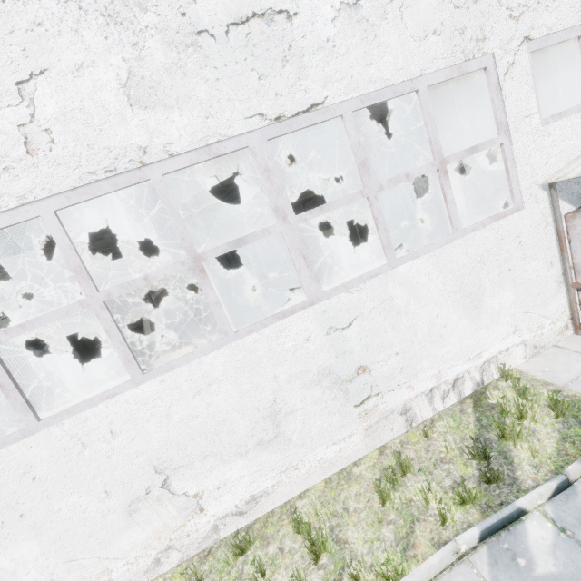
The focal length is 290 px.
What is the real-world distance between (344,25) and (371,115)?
10301mm

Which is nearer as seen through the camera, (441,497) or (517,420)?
(441,497)

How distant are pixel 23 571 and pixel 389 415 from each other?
5422 mm

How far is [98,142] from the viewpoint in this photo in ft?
11.1

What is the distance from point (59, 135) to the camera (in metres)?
3.28

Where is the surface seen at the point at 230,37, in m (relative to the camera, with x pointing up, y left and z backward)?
(3.11, 0.74, -3.58)

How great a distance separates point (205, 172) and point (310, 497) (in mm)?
11106

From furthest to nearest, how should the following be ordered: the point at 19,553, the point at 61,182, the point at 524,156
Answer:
1. the point at 524,156
2. the point at 19,553
3. the point at 61,182

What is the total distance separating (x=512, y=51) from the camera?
15.0 feet

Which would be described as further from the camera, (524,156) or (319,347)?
(524,156)

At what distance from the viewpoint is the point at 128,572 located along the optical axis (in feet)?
13.3

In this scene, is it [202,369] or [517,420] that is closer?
[202,369]

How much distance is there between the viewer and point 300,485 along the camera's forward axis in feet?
15.0

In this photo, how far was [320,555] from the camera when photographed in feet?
11.9

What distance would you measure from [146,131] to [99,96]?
58 cm

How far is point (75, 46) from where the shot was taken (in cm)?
321

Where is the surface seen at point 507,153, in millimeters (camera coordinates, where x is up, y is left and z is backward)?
(2269, -3611, -4824)

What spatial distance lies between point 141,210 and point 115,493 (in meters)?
12.3

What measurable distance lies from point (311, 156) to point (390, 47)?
43.0 ft

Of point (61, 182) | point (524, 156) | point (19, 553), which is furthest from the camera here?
point (524, 156)

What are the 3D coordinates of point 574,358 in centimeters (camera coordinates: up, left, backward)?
(-118, -496, -508)

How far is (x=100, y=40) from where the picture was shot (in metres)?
3.26

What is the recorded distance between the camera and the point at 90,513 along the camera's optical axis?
151 inches
